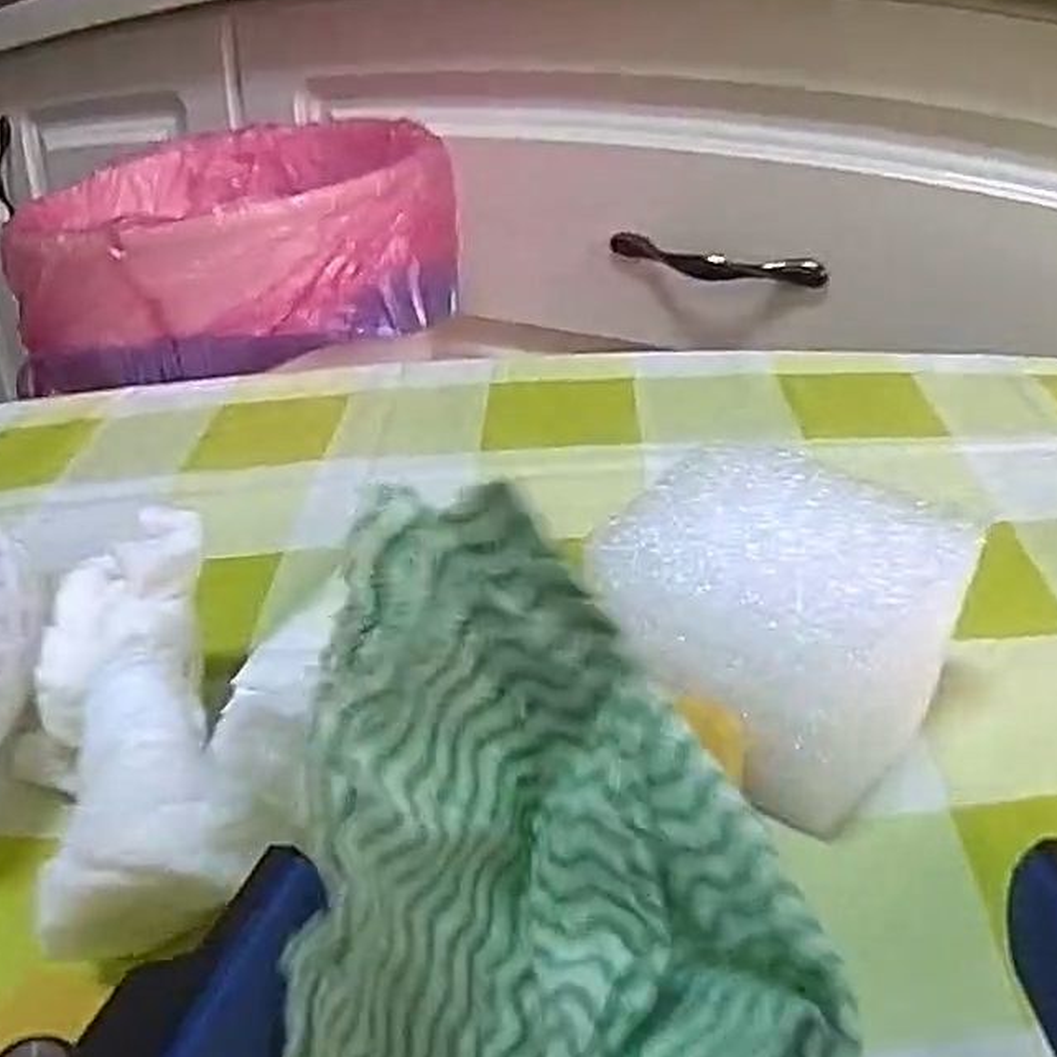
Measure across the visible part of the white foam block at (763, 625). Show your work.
Actual size ≈ 7.8 cm
Edge pixels: (584, 552), (932, 695)
Apparent size = √((932 − 584)² + (695 − 552)²) = 376 px
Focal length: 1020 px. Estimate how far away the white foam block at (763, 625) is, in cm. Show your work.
Depth = focal length × actual size ÷ apparent size = 1020 × 7.8 ÷ 376 = 21.2 cm
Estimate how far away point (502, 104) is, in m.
0.55
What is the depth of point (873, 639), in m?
0.19
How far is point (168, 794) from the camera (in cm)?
15.1
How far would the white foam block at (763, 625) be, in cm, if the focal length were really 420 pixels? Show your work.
Depth = focal length × actual size ÷ apparent size = 420 × 7.8 ÷ 376 = 8.7 cm
